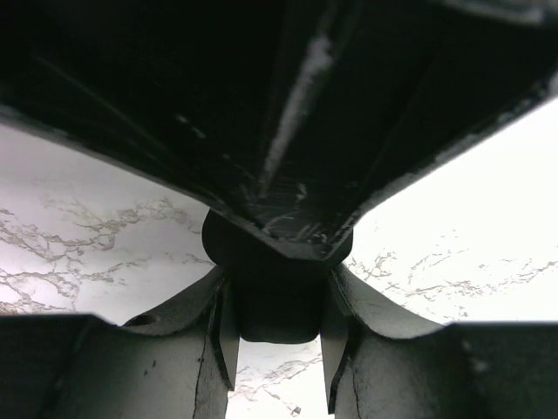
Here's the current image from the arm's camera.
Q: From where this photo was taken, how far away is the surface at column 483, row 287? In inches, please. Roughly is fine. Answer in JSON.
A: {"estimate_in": 7}
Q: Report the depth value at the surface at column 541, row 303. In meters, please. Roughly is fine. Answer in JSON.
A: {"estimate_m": 0.18}
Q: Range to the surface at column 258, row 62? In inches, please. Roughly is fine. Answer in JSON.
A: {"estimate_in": 2}
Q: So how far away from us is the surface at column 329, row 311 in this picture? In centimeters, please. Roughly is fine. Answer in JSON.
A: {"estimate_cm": 11}
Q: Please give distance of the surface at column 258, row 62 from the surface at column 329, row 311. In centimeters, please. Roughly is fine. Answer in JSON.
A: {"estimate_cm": 8}
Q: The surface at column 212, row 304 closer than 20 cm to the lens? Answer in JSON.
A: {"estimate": true}
